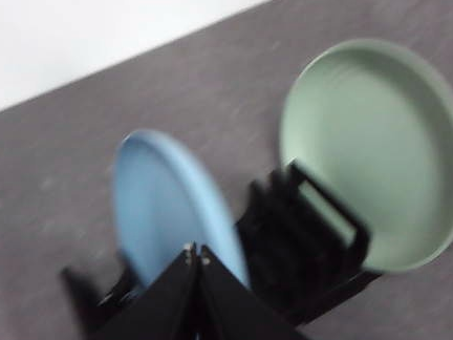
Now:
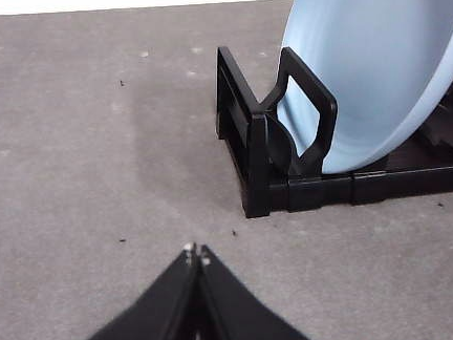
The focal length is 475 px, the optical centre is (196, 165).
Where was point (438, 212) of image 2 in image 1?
out of view
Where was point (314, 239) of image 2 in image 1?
out of view
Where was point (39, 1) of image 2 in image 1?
out of view
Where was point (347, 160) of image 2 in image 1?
out of view
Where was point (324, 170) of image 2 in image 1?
out of view
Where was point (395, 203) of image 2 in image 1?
out of view
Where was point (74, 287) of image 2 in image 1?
out of view
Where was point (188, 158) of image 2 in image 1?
out of view
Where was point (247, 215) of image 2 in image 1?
out of view
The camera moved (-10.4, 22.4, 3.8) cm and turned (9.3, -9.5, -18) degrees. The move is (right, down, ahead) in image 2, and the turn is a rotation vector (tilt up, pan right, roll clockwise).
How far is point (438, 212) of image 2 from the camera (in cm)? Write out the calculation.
Match in image 1: out of view, so can't triangulate
Depth ≈ 32.1 cm
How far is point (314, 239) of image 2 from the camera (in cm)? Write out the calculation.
Match in image 1: out of view, so can't triangulate
Depth ≈ 30.2 cm
